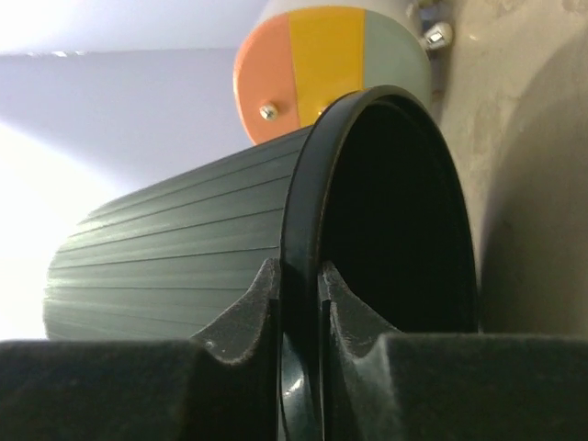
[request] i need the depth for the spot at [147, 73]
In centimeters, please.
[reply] 84.7 centimeters
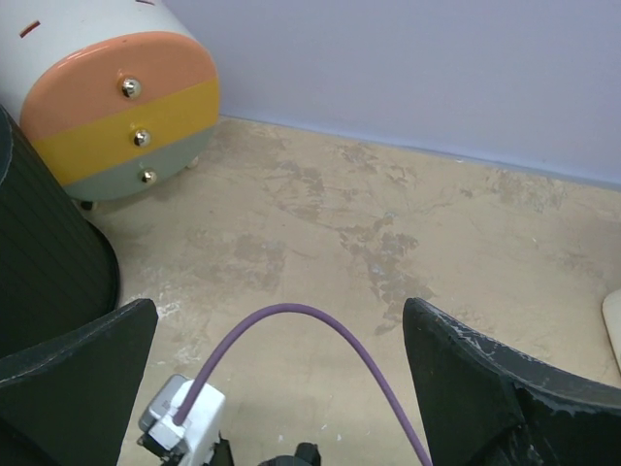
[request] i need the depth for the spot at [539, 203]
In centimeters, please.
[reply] 75.6 centimeters
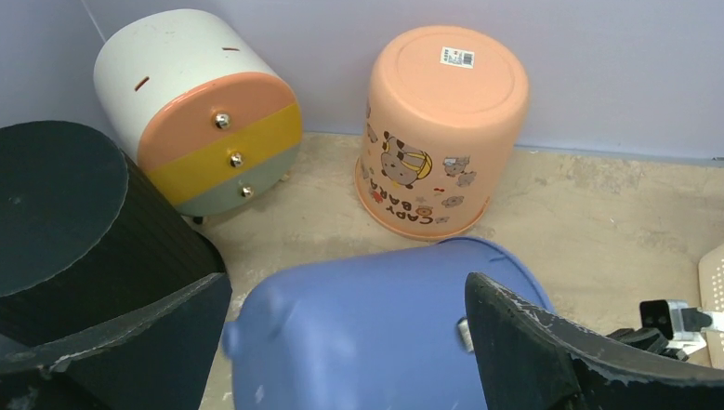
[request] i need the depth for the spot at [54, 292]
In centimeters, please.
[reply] 31.7 centimeters
